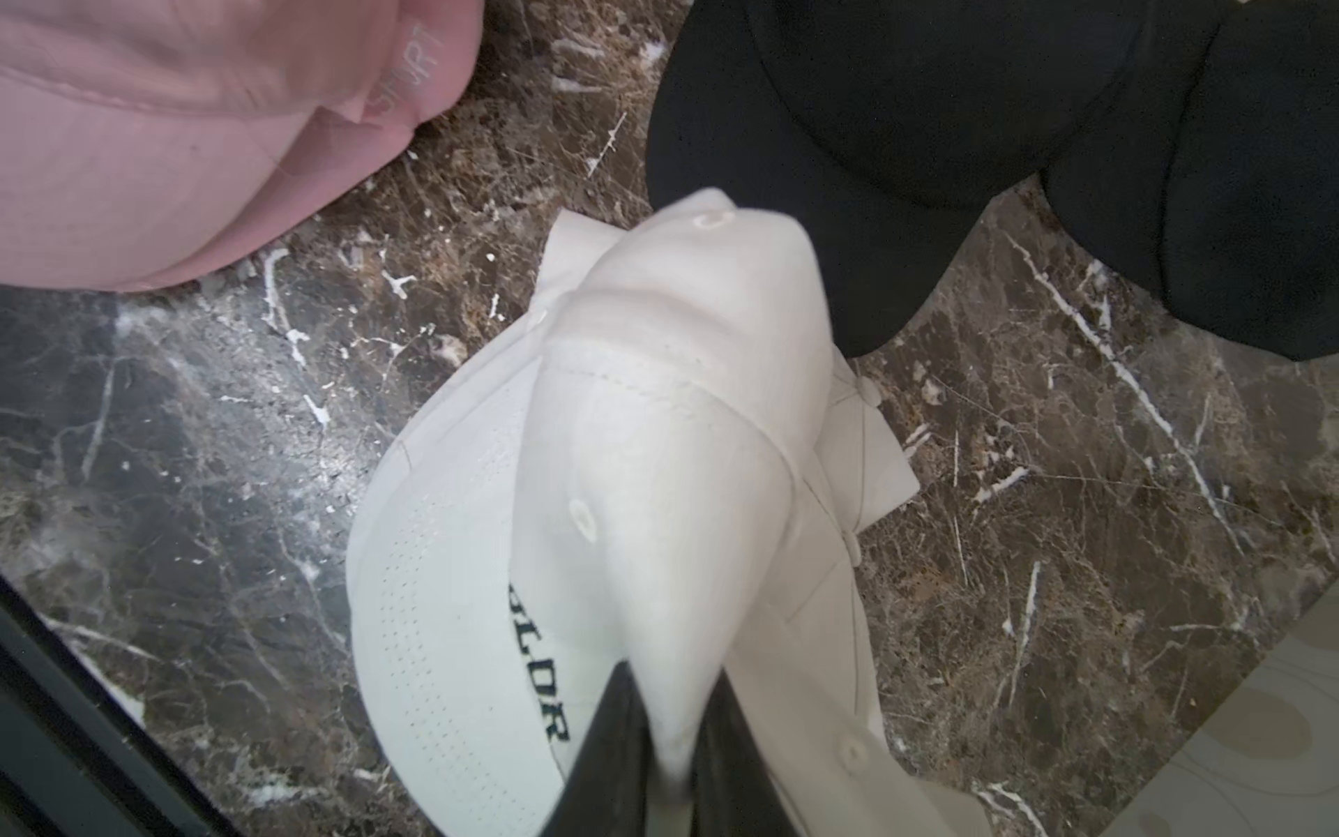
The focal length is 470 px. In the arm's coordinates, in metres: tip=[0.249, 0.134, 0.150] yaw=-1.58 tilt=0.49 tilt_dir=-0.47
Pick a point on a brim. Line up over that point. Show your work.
Brim: pixel (727, 141)
Spot straight below the gripper: (604, 516)
Gap right in the image ≈ 0.052 m
Gap up in the image ≈ 0.164 m
Image right, in the arm's axes = (cos(yaw), sin(yaw)) = (cos(-1.58), sin(-1.58)) = (-0.009, -1.000)
Image up, in the arm's axes = (-sin(yaw), cos(yaw)) = (1.000, -0.009)
Move = gap right × image right + gap up × image up = 0.052 × (-0.009, -1.000) + 0.164 × (1.000, -0.009) = (0.164, -0.053) m
Goal = tip + move = (0.249, 0.134) + (0.164, -0.053) = (0.413, 0.081) m
Distance to move = √(0.164² + (-0.053)²) = 0.172 m
Lined up before moving (within 0.02 m)? 0.172 ≥ 0.02, so no
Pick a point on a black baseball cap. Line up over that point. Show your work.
Black baseball cap: pixel (862, 117)
Spot straight below the gripper: (604, 516)
Gap right in the image ≈ 0.099 m
Gap up in the image ≈ 0.164 m
Image right, in the arm's axes = (cos(yaw), sin(yaw)) = (cos(-1.58), sin(-1.58)) = (-0.009, -1.000)
Image up, in the arm's axes = (-sin(yaw), cos(yaw)) = (1.000, -0.009)
Move = gap right × image right + gap up × image up = 0.099 × (-0.009, -1.000) + 0.164 × (1.000, -0.009) = (0.163, -0.100) m
Goal = tip + move = (0.249, 0.134) + (0.163, -0.100) = (0.412, 0.034) m
Distance to move = √(0.163² + (-0.100)²) = 0.191 m
Lined up before moving (within 0.02 m)? 0.191 ≥ 0.02, so no
